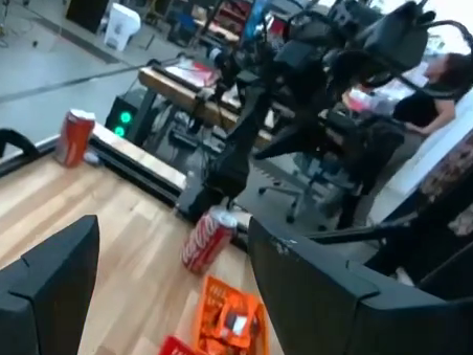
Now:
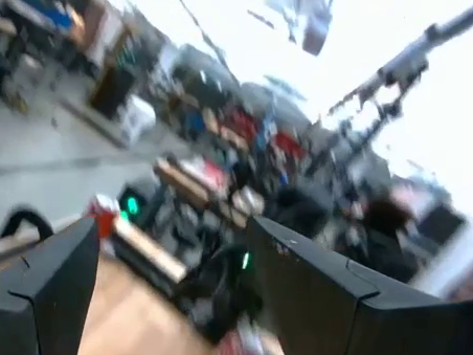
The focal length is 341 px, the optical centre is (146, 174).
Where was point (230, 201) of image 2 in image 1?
[218, 97]
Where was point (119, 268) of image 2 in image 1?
[104, 172]
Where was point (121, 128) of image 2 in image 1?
[106, 38]
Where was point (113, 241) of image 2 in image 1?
[95, 149]
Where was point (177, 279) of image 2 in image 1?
[162, 177]
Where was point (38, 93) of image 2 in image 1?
[10, 13]
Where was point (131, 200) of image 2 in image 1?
[125, 112]
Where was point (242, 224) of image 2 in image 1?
[231, 118]
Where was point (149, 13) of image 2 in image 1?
out of view
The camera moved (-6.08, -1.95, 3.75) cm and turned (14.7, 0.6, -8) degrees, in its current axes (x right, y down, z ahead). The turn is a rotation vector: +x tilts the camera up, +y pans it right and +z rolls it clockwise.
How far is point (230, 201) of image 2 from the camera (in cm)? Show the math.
Match in image 1: (218, 97)
Lens distortion: small
With the camera's turn undone = (218, 97) rotated by (-14.7, -0.6, 8) degrees = (217, 196)
Disparity in x = 217 - 230 = -13 px
Pixels from centre = 217 - 146 = 71 px
Depth = (focal length × move right - pixels from centre × move ahead) / disparity = (341 × (-6.08) - 71 × 3.75) / (-13) = (-2073.28 - 266.25) / (-13) = -2339.53 / (-13) = 180.0 cm
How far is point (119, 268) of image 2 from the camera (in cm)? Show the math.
Match in image 1: (104, 172)
Lens distortion: small
With the camera's turn undone = (104, 172) rotated by (-14.7, -0.6, 8) degrees = (94, 255)
Disparity in x = 94 - 119 = -25 px
Pixels from centre = 94 - 146 = -52 px
Depth = (focal length × move right - pixels from centre × move ahead) / disparity = (341 × (-6.08) - (-52) × 3.75) / (-25) = (-2073.28 - (-195)) / (-25) = -1878.28 / (-25) = 75.1 cm
